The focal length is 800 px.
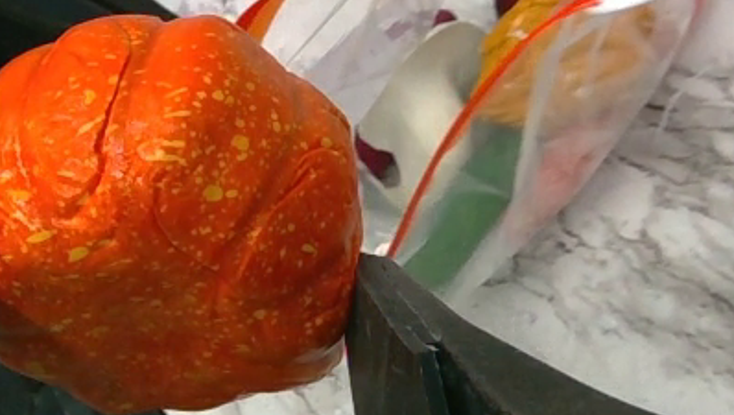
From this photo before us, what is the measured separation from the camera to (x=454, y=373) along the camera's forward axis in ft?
0.307

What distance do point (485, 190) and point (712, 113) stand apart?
0.345 ft

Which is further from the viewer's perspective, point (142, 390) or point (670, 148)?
point (670, 148)

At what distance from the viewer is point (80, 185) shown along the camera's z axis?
11.0cm

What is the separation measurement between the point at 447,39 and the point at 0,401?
0.409 m

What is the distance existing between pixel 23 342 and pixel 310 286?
4.8 centimetres

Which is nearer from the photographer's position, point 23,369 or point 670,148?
point 23,369

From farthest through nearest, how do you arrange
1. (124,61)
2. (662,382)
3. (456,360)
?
1. (662,382)
2. (124,61)
3. (456,360)

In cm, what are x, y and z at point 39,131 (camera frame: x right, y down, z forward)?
(-4.9, -1.1, 11.2)

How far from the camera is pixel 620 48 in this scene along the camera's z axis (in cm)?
33.4

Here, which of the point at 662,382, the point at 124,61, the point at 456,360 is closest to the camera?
the point at 456,360

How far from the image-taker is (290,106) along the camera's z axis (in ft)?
0.412

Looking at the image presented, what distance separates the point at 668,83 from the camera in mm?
383

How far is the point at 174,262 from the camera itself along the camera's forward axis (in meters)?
0.116

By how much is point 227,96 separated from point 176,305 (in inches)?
1.30

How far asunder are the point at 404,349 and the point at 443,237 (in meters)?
0.250

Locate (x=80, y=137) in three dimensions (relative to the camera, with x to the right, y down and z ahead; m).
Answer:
(-0.042, -0.010, 0.112)

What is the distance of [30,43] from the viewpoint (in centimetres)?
20.1

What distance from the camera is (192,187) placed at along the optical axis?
11.3 cm

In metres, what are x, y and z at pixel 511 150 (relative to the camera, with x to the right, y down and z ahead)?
(0.057, -0.024, 0.343)

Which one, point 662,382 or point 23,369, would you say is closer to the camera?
point 23,369

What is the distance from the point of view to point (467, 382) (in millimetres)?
89

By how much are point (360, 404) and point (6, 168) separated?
69mm
